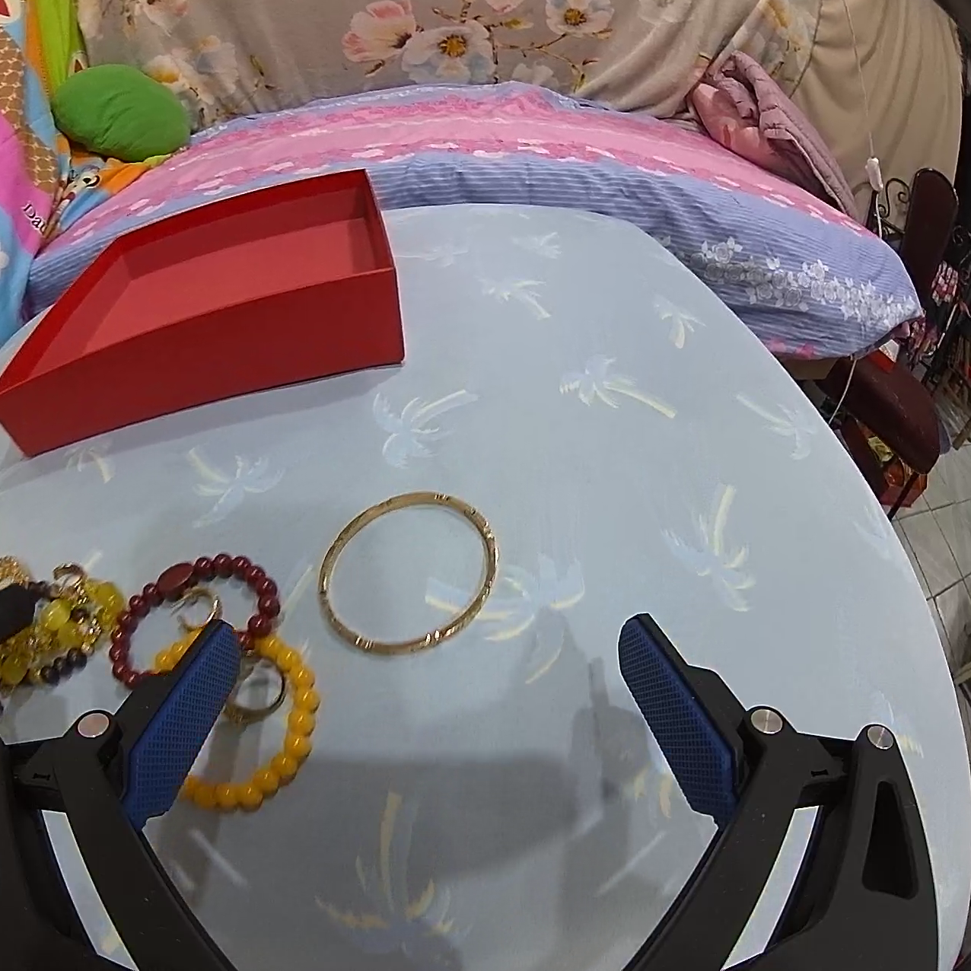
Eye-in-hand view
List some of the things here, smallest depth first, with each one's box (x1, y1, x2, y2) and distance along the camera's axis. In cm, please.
gold ring: [224, 654, 288, 725], 12.7 cm
yellow bead bracelet: [154, 629, 320, 811], 13.0 cm
dark red bead bracelet: [109, 553, 281, 689], 15.2 cm
gold ring: [53, 563, 88, 591], 15.9 cm
bed: [28, 83, 920, 359], 37.7 cm

